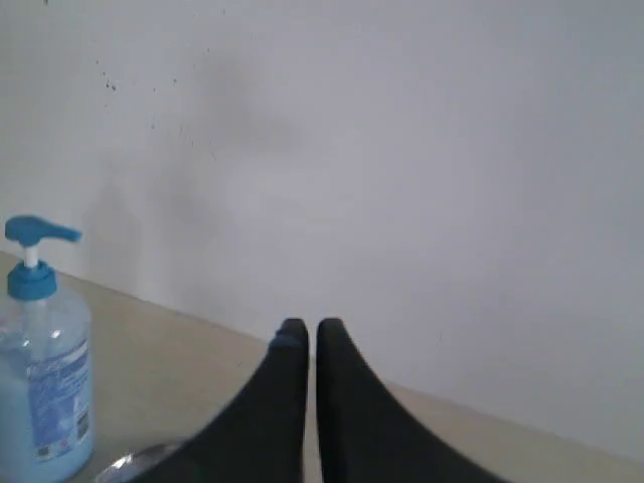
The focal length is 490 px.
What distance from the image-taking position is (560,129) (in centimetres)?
50.0

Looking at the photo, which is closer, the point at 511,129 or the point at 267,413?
the point at 267,413

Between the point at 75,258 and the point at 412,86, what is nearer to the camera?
the point at 412,86

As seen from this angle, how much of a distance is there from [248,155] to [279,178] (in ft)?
0.16

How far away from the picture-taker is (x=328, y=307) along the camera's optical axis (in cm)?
67.8

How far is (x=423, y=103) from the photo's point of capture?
1.752 feet

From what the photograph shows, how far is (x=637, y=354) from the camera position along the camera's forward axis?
0.56 metres

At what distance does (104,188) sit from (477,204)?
515mm

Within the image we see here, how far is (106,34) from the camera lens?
0.62 metres

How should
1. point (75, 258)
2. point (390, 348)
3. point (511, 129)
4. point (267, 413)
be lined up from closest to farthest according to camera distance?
point (267, 413) < point (511, 129) < point (390, 348) < point (75, 258)

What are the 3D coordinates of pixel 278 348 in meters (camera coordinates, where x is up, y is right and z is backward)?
(-0.025, -0.008, -0.098)

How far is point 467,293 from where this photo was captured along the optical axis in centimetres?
60.3

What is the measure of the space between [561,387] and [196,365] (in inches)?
18.42

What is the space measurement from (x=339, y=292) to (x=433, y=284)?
0.12m

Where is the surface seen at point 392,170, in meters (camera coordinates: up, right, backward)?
(0.059, 0.084, -0.574)

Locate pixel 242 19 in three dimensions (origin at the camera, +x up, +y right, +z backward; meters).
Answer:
(0.228, -0.089, -0.564)

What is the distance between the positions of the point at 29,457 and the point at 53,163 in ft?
1.40

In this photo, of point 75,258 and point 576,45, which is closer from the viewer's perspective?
point 576,45

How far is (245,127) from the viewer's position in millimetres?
612

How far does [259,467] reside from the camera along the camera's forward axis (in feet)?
0.20

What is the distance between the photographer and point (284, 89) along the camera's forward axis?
578mm

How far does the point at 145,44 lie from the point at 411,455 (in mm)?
642

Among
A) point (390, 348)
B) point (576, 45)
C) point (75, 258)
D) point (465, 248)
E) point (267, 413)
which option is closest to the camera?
point (267, 413)
